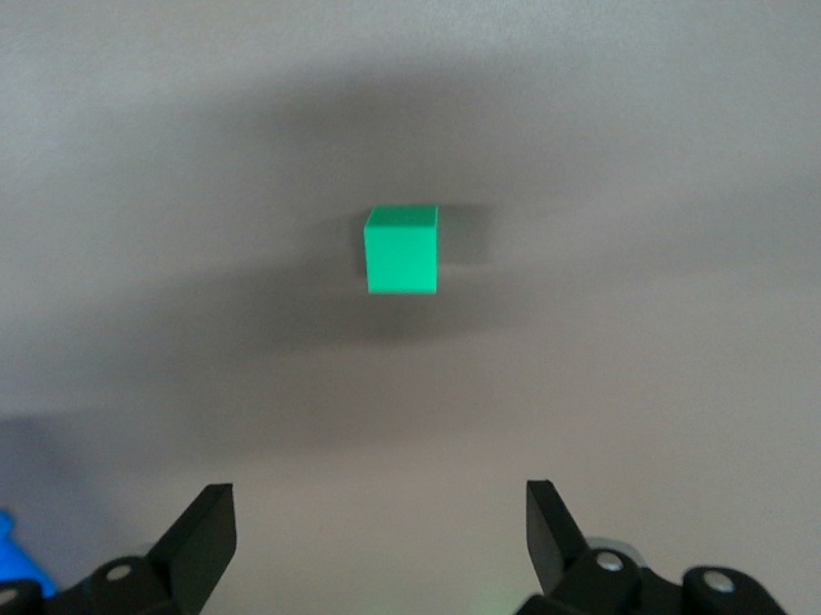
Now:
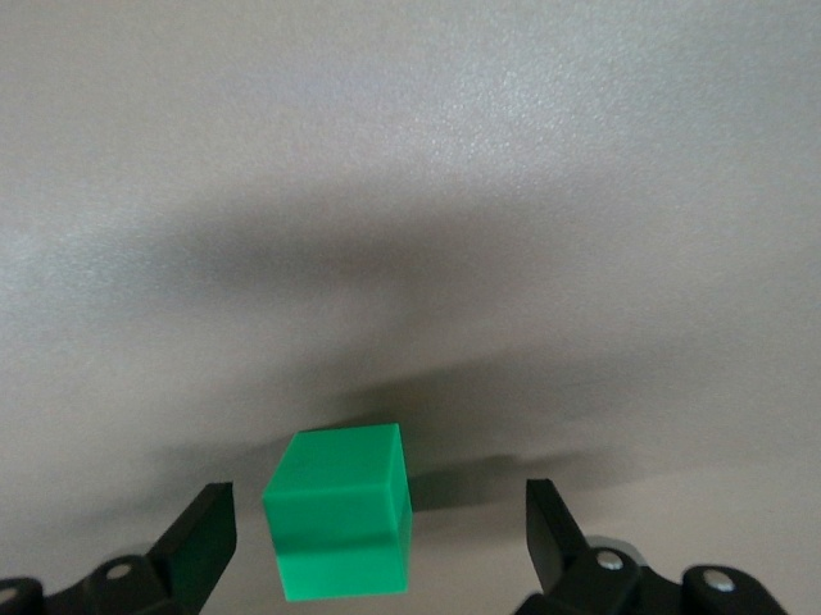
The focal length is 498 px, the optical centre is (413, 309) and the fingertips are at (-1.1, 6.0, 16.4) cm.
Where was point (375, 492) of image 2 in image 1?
[425, 231]
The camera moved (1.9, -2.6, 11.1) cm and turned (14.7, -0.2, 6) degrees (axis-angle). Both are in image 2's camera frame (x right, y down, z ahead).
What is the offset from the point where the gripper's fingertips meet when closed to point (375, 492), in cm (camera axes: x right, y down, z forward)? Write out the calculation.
In image 1: (425, 231)
Lens distortion: small
Without the rotation = (425, 231) rotated by (-14.7, 0.2, -6) degrees = (425, 358)
Shift in y = 358 - 492 = -134 px
Pixels from centre = 358 - 309 = 49 px
Depth = (focal length · move down - pixels from centre · move ahead) / shift = (498 · (-2.6) - 49 · 11.1) / (-134) = (-1294.8 - 543.9) / (-134) = -1838.7 / (-134) = 13.7 cm
Right of the camera = (x - centre x) · depth / focal length = (375 - 413) · 13.7 / 498 = -1.0 cm
Down from the camera = (y - centre y) · depth / focal length = (492 - 309) · 13.7 / 498 = 5.0 cm
From the fingertips = (right, down, depth) - fingertips = (-1.0, 5.0, 13.7) - (-1.1, 6.0, 16.4) = (0.1, -1.0, -2.7) cm
Would the fingertips close on that exact spot? maybe
